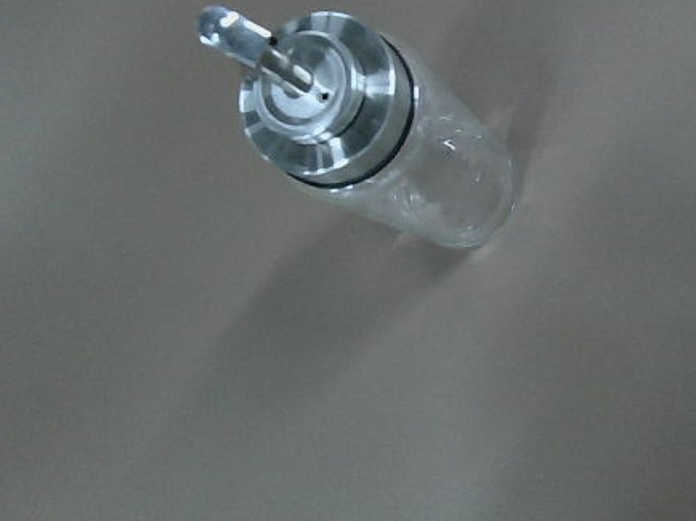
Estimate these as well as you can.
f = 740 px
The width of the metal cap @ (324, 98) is 53 millimetres.
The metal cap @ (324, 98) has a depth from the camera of 214 millimetres.
